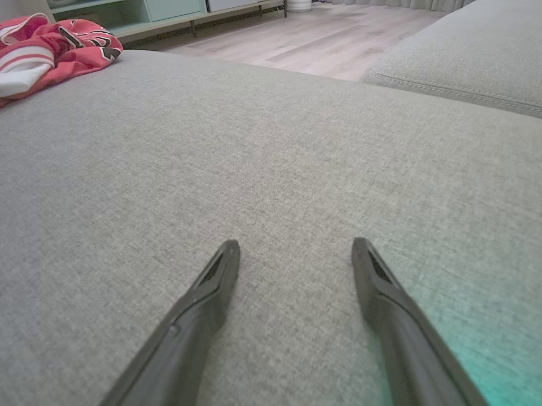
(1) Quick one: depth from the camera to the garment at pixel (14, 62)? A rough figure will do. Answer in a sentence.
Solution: The camera sees the garment at pixel (14, 62) at a depth of 29 cm.
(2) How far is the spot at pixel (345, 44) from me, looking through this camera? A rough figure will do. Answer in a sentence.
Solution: The z-distance from the camera to the spot at pixel (345, 44) is 188 cm.
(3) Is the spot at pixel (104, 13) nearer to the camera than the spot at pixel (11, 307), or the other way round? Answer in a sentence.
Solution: Depth-wise, of the spot at pixel (11, 307) and the spot at pixel (104, 13), the nearer is the spot at pixel (11, 307).
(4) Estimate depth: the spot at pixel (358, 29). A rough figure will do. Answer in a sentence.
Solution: The distance from the camera to the spot at pixel (358, 29) is 219 cm.
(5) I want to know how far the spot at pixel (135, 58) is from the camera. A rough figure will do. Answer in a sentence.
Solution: The spot at pixel (135, 58) has a depth from the camera of 39 cm.
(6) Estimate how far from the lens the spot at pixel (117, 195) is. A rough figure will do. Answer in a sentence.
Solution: The spot at pixel (117, 195) has a depth from the camera of 14 cm.
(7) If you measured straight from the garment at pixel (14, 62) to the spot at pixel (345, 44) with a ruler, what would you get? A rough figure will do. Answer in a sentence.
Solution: The segment joining the garment at pixel (14, 62) and the spot at pixel (345, 44) has a length of 198 cm.
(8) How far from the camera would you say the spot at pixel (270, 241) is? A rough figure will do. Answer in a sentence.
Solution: Judging by eye, the spot at pixel (270, 241) is 11 cm from the camera.
